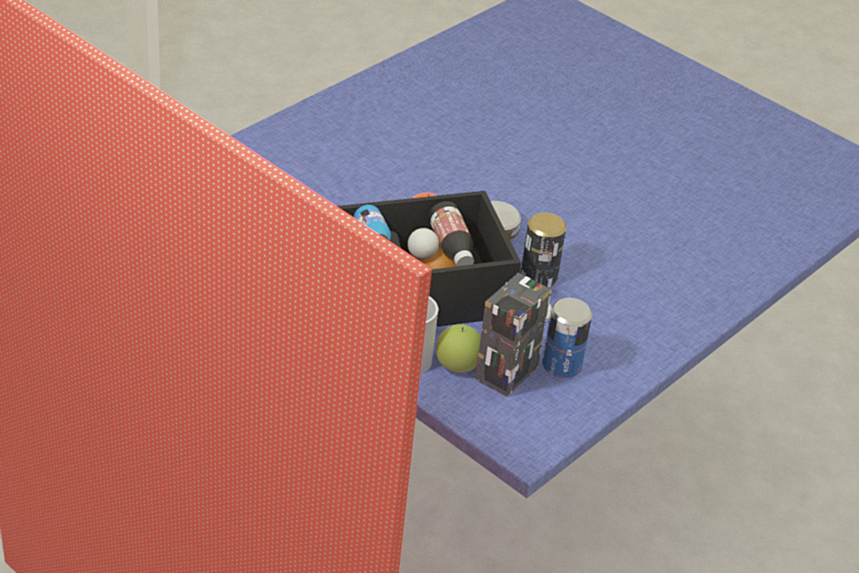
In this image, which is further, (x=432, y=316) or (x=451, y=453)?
(x=451, y=453)

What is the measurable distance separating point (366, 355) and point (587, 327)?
25.48 inches

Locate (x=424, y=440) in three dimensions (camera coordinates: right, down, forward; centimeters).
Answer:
(-1.1, 34.2, 353.6)

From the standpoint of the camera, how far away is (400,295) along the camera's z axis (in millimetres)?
1857

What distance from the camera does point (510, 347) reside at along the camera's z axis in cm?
246.9

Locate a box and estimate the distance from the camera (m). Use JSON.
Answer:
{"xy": [512, 334], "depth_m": 2.452}

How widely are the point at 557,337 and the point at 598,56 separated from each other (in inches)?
39.82

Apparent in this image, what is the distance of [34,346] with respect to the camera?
2632mm

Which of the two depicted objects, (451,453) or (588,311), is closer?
(588,311)

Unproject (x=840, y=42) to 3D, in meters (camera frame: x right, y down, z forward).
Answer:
(1.303, -0.773, 5.032)

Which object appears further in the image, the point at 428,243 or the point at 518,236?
the point at 518,236

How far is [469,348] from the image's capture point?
8.277ft

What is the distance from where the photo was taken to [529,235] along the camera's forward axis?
8.828ft

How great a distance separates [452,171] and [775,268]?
62.3cm

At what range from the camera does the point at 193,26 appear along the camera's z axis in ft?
15.700

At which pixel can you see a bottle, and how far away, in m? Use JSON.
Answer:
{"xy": [452, 233], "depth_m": 2.645}

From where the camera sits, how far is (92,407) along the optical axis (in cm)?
257.8

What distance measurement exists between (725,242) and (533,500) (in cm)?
82.1

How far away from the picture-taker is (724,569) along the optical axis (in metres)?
3.319
